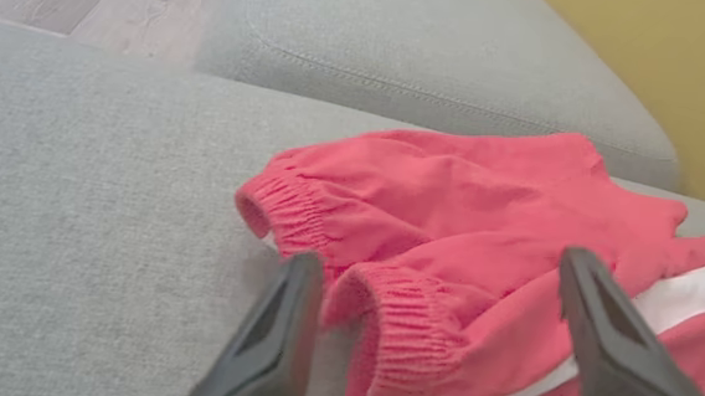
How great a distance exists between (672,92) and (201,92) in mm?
673

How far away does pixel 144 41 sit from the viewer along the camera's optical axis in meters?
1.252

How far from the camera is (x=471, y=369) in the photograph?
15.8 centimetres

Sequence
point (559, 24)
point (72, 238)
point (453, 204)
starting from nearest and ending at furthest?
point (72, 238)
point (453, 204)
point (559, 24)

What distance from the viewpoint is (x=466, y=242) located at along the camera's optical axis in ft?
0.718

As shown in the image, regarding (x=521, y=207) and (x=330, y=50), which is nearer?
(x=521, y=207)

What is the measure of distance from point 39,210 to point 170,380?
0.317 ft

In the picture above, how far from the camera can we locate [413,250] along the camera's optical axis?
8.52 inches

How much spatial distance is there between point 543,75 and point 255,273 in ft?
1.713

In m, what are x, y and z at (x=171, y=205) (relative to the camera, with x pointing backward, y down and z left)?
(-0.274, 0.003, 0.077)

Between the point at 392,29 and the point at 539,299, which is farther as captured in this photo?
the point at 392,29

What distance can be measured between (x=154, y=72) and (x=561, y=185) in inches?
10.64

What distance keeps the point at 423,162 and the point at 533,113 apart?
1.239 ft

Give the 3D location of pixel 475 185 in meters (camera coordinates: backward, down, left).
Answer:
(-0.307, -0.006, -0.063)

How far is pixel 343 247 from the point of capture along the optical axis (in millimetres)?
217

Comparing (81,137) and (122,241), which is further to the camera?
(81,137)

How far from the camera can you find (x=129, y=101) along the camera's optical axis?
0.349 m

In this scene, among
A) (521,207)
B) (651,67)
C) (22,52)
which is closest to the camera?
(521,207)

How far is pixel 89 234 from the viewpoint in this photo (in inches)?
9.74

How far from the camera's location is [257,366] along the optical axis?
0.262 feet

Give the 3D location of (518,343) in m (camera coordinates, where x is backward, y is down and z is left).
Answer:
(-0.175, 0.043, -0.049)

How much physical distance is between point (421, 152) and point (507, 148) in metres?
0.105

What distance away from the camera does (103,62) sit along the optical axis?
391 mm
